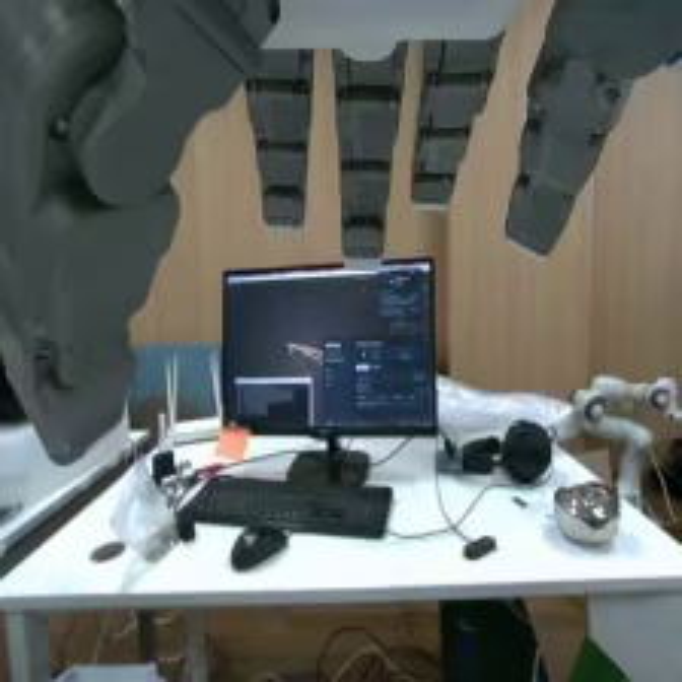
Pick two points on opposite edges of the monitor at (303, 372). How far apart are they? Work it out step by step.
Real size ≈ 53.8 cm
Edges: (222, 374), (433, 370)
Size in the image = √((433 - 222)² + (374 - 370)²) = 211 px
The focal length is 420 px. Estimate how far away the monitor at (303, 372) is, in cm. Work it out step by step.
Distance from the camera = focal length × real size / size in the image = 420 × 53.8 / 211 = 107.1 cm
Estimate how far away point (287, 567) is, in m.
0.734
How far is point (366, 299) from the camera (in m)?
1.043
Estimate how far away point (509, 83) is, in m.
2.398
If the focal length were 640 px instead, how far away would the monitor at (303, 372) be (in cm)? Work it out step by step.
Distance from the camera = focal length × real size / size in the image = 640 × 53.8 / 211 = 163.2 cm
